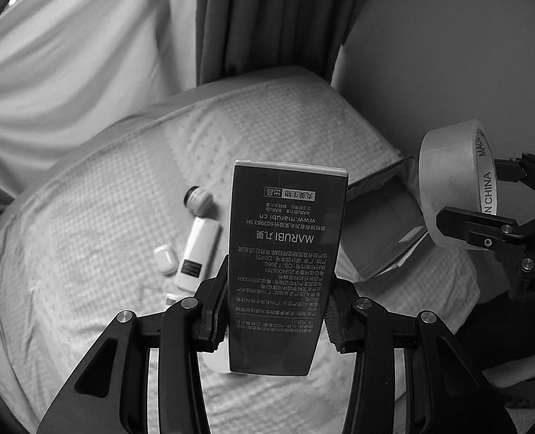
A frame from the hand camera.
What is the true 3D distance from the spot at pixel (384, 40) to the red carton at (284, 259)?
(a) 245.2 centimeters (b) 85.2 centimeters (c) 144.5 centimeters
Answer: b
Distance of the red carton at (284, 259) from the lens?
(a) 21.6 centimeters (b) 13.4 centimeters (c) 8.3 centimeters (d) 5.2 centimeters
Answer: c
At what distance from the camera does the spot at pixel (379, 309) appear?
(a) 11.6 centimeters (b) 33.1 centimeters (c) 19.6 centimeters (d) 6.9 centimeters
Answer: d
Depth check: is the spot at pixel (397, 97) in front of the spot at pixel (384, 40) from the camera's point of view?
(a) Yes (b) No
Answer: b
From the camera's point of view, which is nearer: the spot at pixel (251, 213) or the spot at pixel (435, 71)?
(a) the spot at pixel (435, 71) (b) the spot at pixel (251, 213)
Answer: b
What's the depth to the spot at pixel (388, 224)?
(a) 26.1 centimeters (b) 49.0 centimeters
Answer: b
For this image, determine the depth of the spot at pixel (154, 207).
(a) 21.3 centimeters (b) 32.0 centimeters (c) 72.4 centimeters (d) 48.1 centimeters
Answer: d
